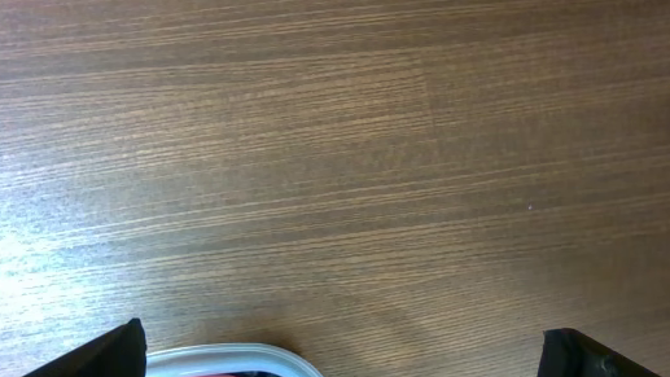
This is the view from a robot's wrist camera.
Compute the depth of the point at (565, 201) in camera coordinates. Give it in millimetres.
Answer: 273
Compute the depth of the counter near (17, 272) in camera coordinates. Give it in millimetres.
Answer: 274
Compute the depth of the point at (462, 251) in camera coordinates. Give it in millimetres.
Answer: 271
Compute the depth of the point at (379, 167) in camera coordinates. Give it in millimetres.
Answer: 276
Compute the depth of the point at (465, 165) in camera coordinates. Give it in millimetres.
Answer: 276
